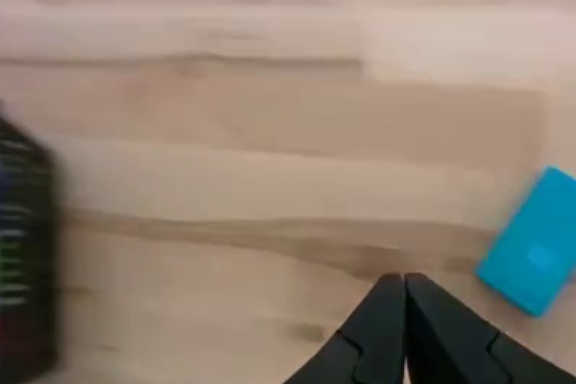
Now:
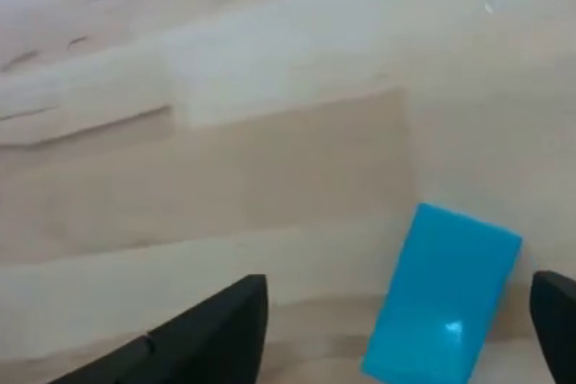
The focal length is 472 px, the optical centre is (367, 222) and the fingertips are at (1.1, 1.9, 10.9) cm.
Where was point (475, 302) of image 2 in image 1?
[574, 243]
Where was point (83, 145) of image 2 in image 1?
[278, 70]
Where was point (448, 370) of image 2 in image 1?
[544, 287]
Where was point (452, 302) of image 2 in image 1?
[558, 240]
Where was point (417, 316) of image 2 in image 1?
[527, 245]
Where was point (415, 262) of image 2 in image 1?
[534, 205]
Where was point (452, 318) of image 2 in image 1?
[555, 251]
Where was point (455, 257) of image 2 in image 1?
[566, 208]
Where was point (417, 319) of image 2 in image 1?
[527, 247]
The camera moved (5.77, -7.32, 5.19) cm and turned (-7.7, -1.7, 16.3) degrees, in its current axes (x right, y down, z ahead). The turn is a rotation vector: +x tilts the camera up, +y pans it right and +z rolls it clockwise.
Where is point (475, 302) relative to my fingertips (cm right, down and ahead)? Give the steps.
Match in image 1: (574, 243)
Lens distortion: small
With the camera's turn undone = (574, 243) rotated by (7.7, 1.7, -16.3) degrees = (582, 118)
Disparity in y = 118 - 302 = -184 px
Pixels from centre = 118 - 222 = -104 px
Depth = (focal length * move down - pixels from centre * move ahead) / disparity = (472 * (-7.32) - (-104) * 5.19) / (-184) = (-3455.04 - (-539.76)) / (-184) = -2915.28 / (-184) = 15.8 cm
Right of the camera = (x - centre x) * depth / focal length = (475 - 367) * 15.8 / 472 = 3.6 cm
Down from the camera = (y - centre y) * depth / focal length = (302 - 222) * 15.8 / 472 = 2.7 cm
Offset = (right, down, depth) - fingertips = (3.6, 2.7, 15.8) - (1.1, 1.9, 10.9) = (2.5, 0.8, 4.9) cm
If I closed now, would that point be between the fingertips? no
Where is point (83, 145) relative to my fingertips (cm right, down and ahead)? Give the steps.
Match in image 1: (278, 70)
Lens distortion: small
With the camera's turn undone = (278, 70) rotated by (7.7, 1.7, -16.3) degrees = (238, 30)
Disparity in x = 238 - 83 = 155 px
Pixels from centre = 238 - 367 = -129 px
Depth = (focal length * move right - pixels from centre * move ahead) / disparity = (472 * 5.77 - (-129) * 5.19) / 155 = (2723.44 - (-669.51)) / 155 = 3392.95 / 155 = 21.9 cm
Right of the camera ≈ -13.4 cm
Down from the camera ≈ -3.6 cm
Offset = (right, down, depth) - fingertips = (-13.4, -3.6, 21.9) - (1.1, 1.9, 10.9) = (-14.5, -5.5, 11.0) cm
If I closed now, would that point be between the fingertips? no
